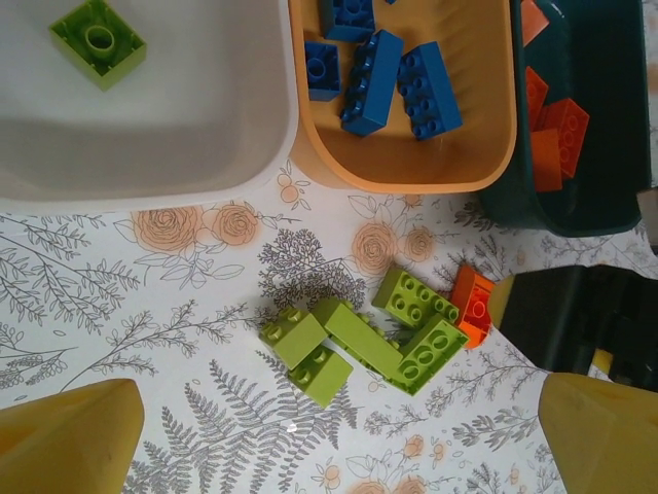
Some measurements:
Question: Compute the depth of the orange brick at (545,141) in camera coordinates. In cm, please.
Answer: Roughly 30.9 cm from the viewpoint.

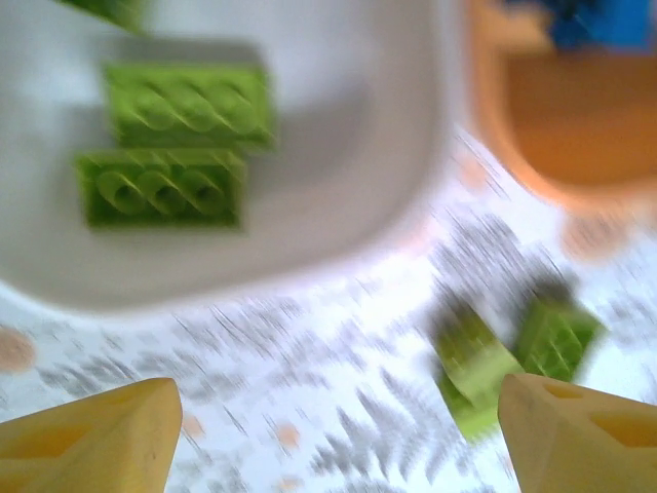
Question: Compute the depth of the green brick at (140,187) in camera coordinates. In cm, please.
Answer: Roughly 15.7 cm from the viewpoint.

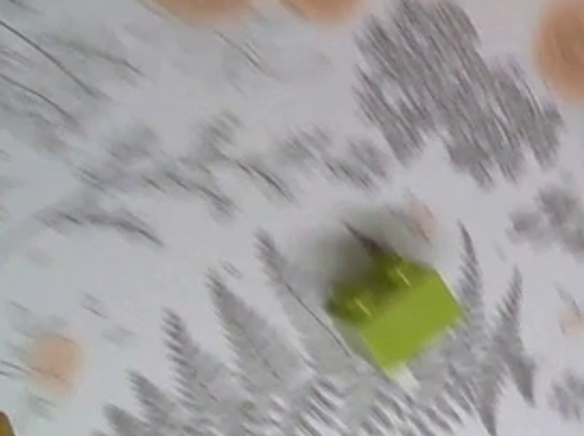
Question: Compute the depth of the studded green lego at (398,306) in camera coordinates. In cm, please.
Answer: Roughly 25.7 cm from the viewpoint.

